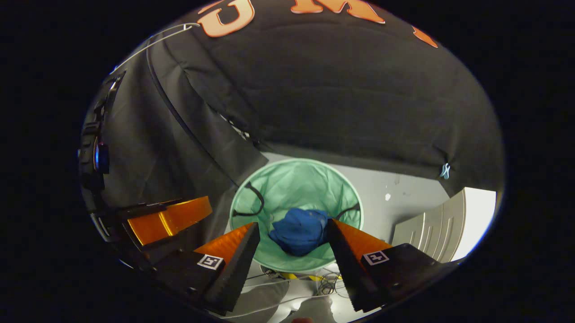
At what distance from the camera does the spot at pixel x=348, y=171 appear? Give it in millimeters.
1148
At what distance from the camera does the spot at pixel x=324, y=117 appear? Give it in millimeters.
795
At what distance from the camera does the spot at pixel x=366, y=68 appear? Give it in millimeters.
409
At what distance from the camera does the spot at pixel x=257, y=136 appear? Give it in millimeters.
1169
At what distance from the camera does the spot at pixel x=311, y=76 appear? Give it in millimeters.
551
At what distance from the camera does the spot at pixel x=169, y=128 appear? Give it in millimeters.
608
